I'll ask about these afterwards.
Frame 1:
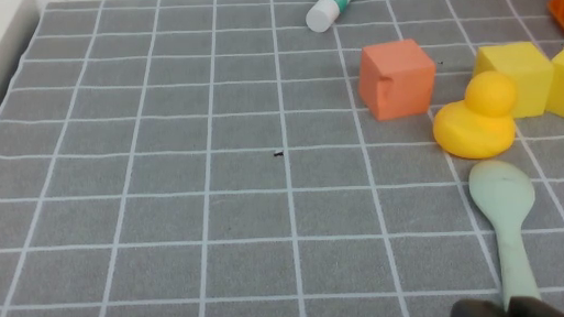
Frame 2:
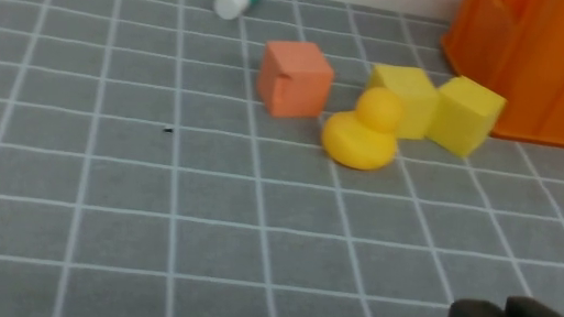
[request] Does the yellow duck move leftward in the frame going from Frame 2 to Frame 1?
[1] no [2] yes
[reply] [1] no
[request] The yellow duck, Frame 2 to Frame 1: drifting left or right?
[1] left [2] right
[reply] [2] right
